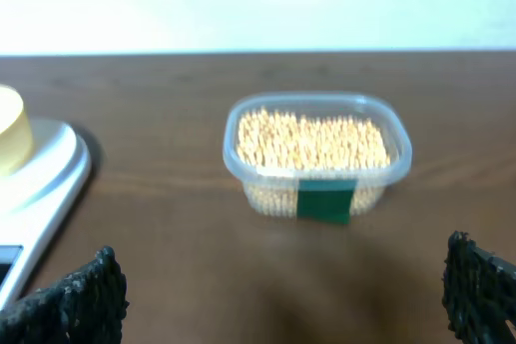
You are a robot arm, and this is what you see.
Q1. What's the depth of the white scale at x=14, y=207 in this frame?
A1. roughly 0.276 m

Q2. Measure the sideways offset of the white scale from the jaws.
A2. 0.227 m to the left

